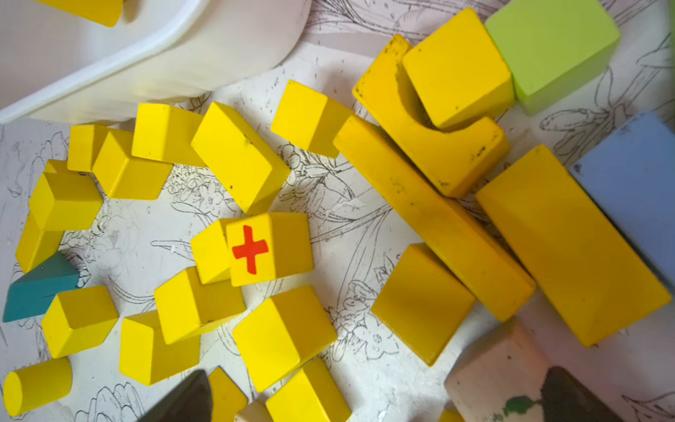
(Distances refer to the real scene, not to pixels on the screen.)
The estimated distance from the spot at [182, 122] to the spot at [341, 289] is 0.130m.
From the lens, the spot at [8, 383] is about 0.289m away.
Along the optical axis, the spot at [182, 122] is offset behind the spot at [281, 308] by 0.051m.
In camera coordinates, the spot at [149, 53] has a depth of 0.149m.
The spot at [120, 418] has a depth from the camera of 0.270m.
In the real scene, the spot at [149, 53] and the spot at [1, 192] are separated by 0.360m, point to point.
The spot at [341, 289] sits 0.174m from the camera.
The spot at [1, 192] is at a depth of 0.390m.
